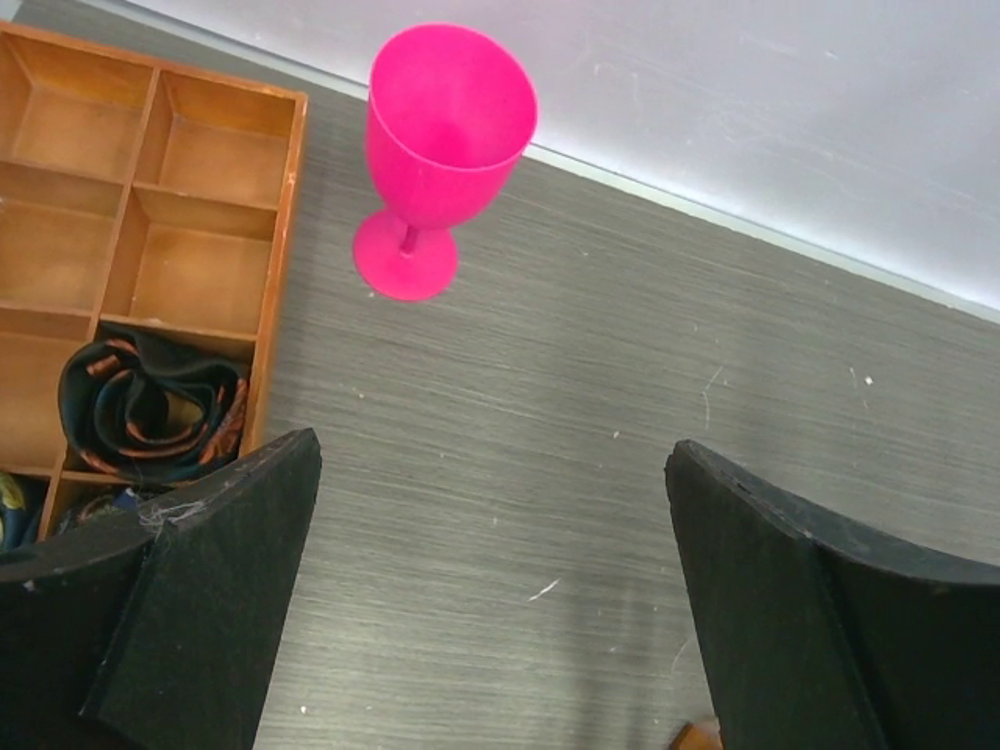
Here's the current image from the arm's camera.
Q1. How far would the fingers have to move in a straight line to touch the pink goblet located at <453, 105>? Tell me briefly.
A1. My estimate: 260 millimetres.

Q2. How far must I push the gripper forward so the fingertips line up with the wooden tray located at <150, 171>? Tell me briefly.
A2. Around 260 millimetres forward.

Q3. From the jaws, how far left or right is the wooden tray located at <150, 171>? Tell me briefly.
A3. Roughly 219 millimetres to the left.

